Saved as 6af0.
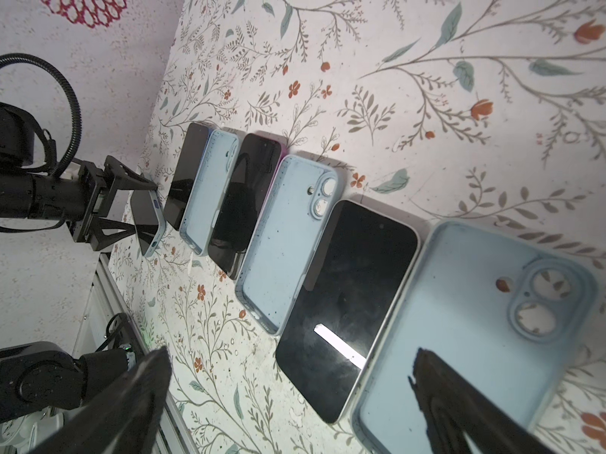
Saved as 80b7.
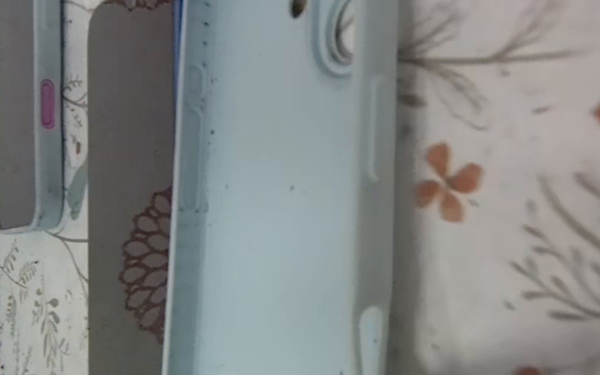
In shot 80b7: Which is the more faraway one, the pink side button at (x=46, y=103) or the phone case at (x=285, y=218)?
the pink side button

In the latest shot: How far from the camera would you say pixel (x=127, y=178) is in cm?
17.7 cm

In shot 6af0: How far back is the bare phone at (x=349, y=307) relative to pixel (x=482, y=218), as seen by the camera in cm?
3.3 cm

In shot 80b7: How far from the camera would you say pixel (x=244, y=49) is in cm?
13.6 cm

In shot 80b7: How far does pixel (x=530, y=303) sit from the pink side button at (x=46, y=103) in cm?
23.1 cm

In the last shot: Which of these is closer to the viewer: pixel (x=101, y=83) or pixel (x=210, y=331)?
pixel (x=210, y=331)

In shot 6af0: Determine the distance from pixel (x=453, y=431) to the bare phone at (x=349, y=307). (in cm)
10.5 cm

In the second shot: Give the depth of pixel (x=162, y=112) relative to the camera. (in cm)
15.9 cm

